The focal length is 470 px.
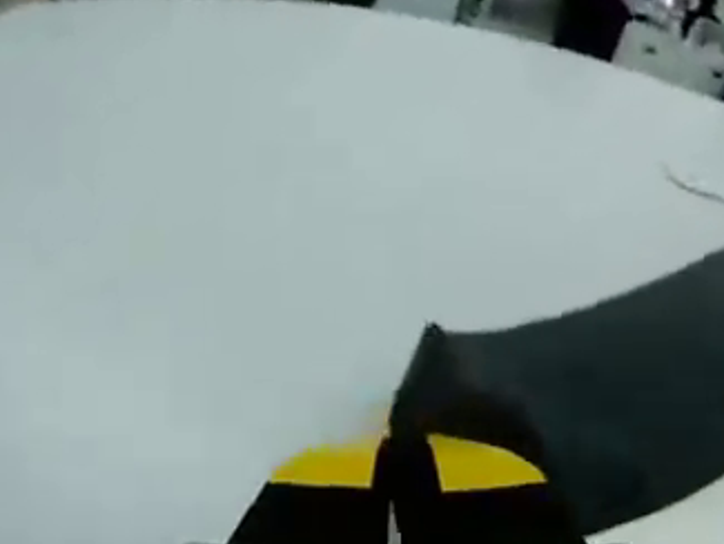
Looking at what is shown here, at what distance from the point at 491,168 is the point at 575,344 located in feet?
0.601

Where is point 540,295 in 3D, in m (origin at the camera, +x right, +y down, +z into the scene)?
(0.097, 0.014, 0.245)

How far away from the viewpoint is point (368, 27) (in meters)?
0.752

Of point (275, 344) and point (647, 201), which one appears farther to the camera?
point (647, 201)

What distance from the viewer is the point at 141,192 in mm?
287

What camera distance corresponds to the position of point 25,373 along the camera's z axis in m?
0.171

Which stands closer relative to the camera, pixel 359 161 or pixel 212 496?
pixel 212 496

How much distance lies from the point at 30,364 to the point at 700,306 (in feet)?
1.197

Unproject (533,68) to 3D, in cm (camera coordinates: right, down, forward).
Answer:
(26.8, -32.1, 66.3)

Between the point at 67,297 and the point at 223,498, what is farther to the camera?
the point at 67,297

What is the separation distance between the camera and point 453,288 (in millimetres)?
244

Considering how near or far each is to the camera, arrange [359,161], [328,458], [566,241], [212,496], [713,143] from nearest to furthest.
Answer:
[328,458] → [212,496] → [566,241] → [359,161] → [713,143]

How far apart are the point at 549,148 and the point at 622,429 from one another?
0.984 ft

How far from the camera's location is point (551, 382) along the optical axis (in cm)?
19.7

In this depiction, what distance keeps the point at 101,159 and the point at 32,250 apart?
4.43 inches

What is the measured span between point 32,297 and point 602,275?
12.81 inches

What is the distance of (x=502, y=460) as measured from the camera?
0.098 metres

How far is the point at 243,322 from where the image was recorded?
21.3 centimetres

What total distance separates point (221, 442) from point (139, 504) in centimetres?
4.1

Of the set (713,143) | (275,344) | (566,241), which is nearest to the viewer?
(275,344)

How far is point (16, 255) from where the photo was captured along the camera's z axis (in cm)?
22.7

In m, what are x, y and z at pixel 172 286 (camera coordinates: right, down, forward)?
(-0.096, 0.008, 0.226)

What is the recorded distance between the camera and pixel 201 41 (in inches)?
23.69
